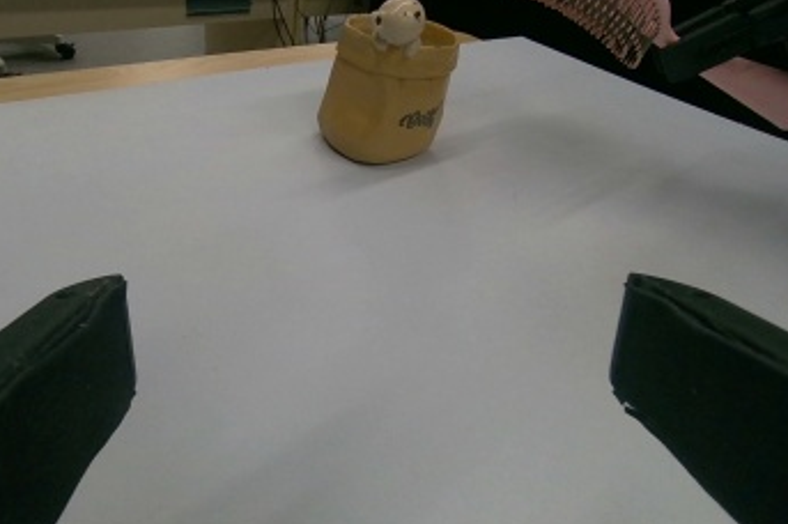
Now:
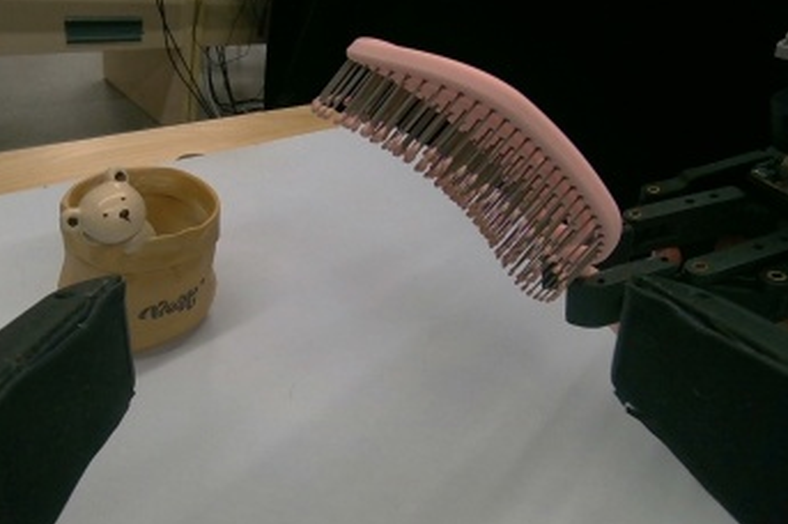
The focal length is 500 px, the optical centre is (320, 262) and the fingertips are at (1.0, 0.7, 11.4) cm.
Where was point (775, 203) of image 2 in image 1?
out of view
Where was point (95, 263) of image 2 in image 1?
[378, 69]
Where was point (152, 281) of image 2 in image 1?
[414, 90]
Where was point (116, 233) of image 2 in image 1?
[407, 33]
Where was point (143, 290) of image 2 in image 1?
[406, 98]
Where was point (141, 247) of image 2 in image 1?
[416, 52]
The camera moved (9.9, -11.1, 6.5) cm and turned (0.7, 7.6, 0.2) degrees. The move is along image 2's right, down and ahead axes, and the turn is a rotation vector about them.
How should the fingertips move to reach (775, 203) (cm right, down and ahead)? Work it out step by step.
Same point in image 1: out of view, so can't triangulate
Depth ≈ 20.5 cm
Right of the camera ≈ 18.9 cm
Down from the camera ≈ -2.4 cm
Offset = (right, down, depth) − fingertips = (18.9, -2.4, 20.5) − (1.0, 0.7, 11.4) = (17.9, -3.1, 9.1) cm
Is that point where the fingertips would close? no
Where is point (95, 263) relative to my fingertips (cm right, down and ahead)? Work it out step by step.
Same point in image 1: (378, 69)
Lens distortion: small
Without the rotation = (378, 69) rotated by (-0.7, -7.6, -0.2) degrees = (311, 77)
Parallax in x = 311 − 95 = 216 px
Pixels from centre = 311 − 320 = -9 px
Depth = (focal length × move right − pixels from centre × move ahead) / parallax = (500 × 9.9 − (-9) × 6.5) / 216 = (4950 − (-58.5)) / 216 = 5008.5 / 216 = 23.2 cm
Right of the camera = (x − centre x) × depth / focal length = (95 − 320) × 23.2 / 500 = -10.4 cm
Down from the camera = (y − centre y) × depth / focal length = (263 − 262) × 23.2 / 500 = 0.0 cm
Offset = (right, down, depth) − fingertips = (-10.4, 0.0, 23.2) − (1.0, 0.7, 11.4) = (-11.4, -0.7, 11.8) cm
Is that point where the fingertips would close? no
